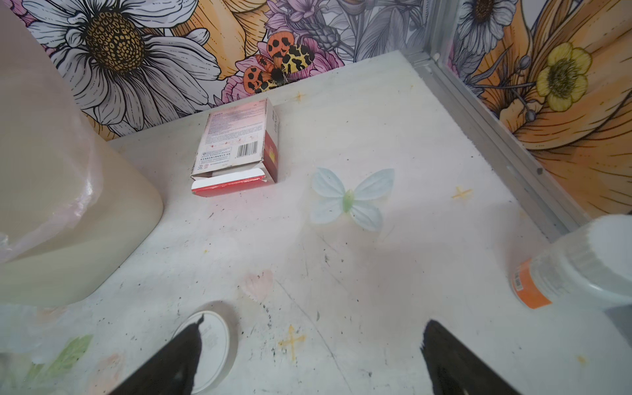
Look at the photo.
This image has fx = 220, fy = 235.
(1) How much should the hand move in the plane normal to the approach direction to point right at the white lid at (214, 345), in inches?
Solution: The in-plane displacement from the gripper axis to the white lid at (214, 345) amounts to 3.6 in to the left and 4.5 in down.
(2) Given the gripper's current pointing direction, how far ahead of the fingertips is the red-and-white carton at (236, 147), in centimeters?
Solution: The red-and-white carton at (236, 147): 24.4 cm.
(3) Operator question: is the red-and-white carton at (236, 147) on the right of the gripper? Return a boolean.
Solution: false
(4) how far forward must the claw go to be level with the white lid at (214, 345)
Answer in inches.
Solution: 2.7 in in the pointing direction.
